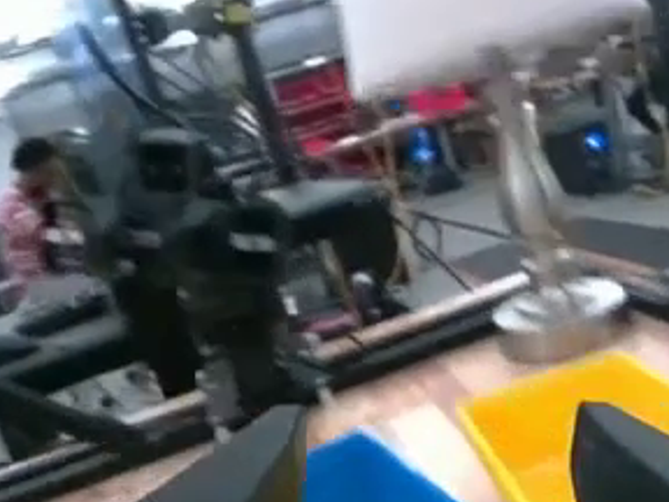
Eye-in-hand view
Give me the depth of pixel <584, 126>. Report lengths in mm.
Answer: 3793
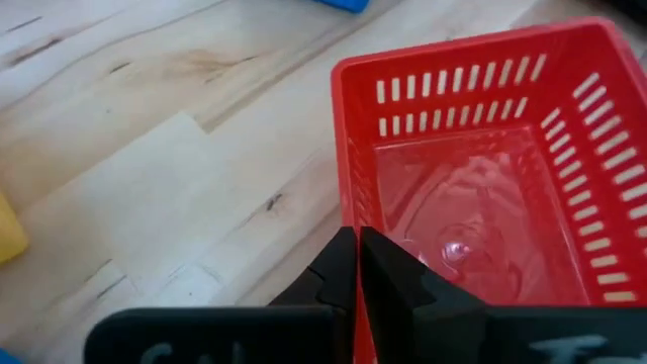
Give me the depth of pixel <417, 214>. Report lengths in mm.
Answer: 148
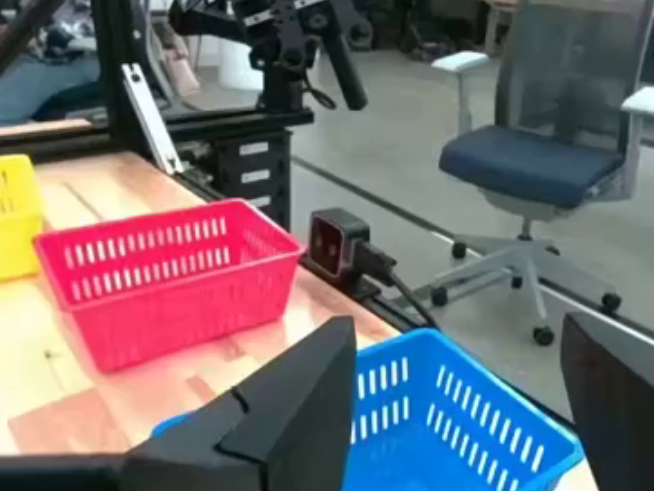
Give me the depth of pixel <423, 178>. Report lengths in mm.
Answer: 2949
